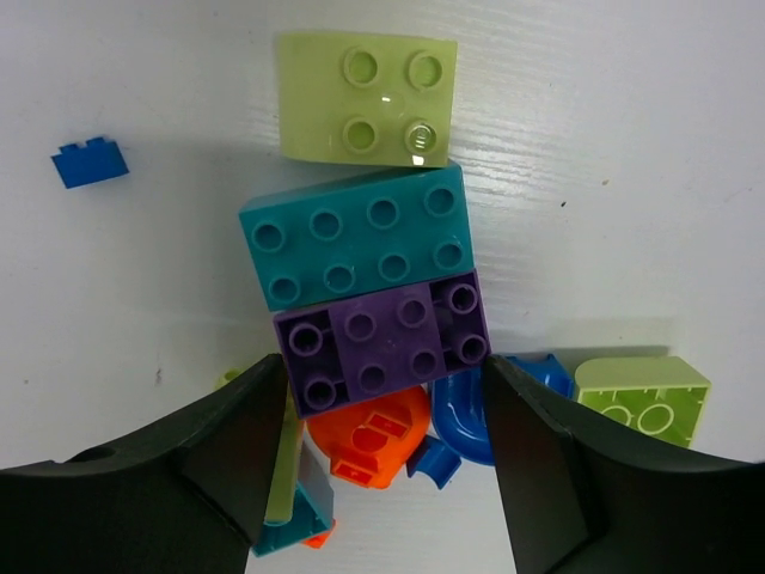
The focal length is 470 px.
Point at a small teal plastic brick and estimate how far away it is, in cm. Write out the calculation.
Pixel: (384, 230)
Edges: (253, 257), (467, 213)
Apparent span = √((467 − 253)² + (257 − 213)²) = 218 px
Real span ≈ 6.2 cm
Depth = focal length × real span ÷ apparent span = 470 × 6.2 ÷ 218 = 13.4 cm
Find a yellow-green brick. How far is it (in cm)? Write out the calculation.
Pixel: (365, 98)
Edges: (280, 95), (450, 103)
Apparent span = √((450 − 280)² + (103 − 95)²) = 170 px
Real span ≈ 4.5 cm
Depth = focal length × real span ÷ apparent span = 470 × 4.5 ÷ 170 = 12.4 cm
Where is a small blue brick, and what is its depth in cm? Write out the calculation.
Pixel: (93, 162)
Edges: (85, 143), (94, 182)
Apparent span = √((94 − 85)² + (182 − 143)²) = 40 px
Real span ≈ 1.1 cm
Depth = focal length × real span ÷ apparent span = 470 × 1.1 ÷ 40 = 12.9 cm
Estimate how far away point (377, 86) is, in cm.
11.9
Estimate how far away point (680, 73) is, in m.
0.14
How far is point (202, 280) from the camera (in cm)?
15.5
